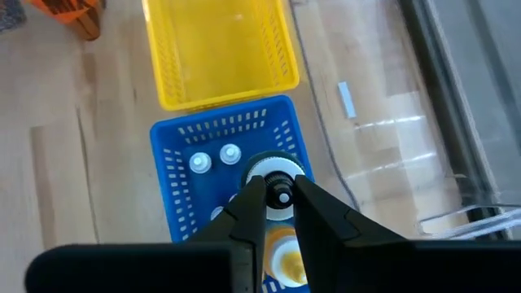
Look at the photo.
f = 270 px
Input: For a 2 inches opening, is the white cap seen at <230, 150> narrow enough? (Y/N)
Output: Y.
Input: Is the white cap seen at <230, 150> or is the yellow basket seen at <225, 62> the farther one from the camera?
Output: yellow basket
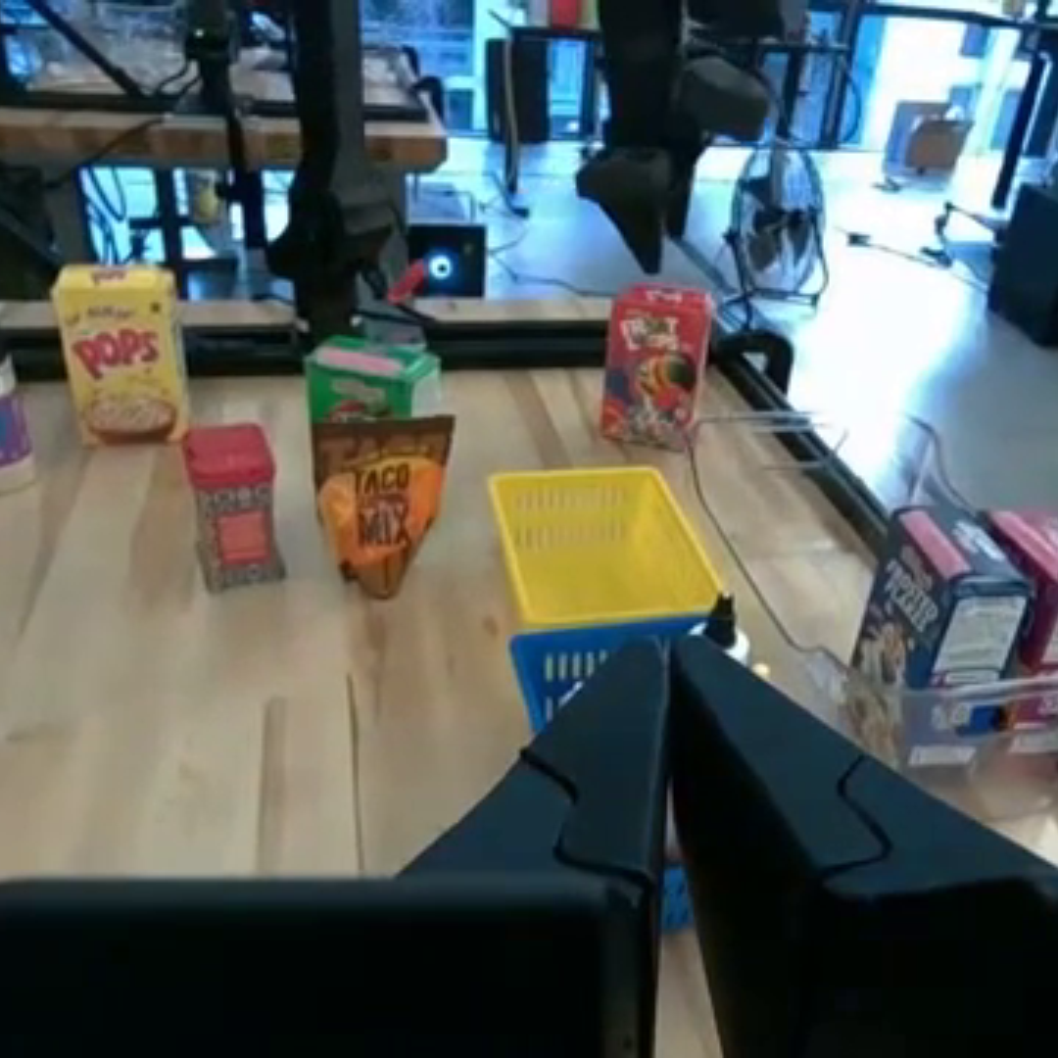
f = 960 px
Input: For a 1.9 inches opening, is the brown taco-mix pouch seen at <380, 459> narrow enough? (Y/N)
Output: N.
